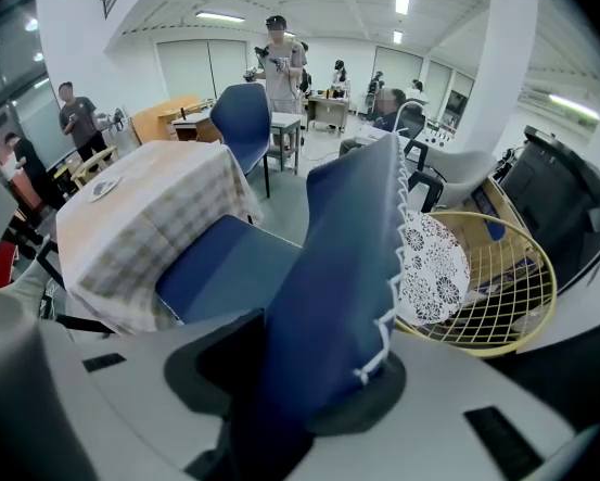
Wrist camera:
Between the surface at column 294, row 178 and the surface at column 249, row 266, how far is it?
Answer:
124.7 cm
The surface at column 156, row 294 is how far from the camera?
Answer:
39.3 cm
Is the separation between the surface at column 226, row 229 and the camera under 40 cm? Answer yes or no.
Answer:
no
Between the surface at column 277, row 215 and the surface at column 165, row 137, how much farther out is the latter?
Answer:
159.3 cm
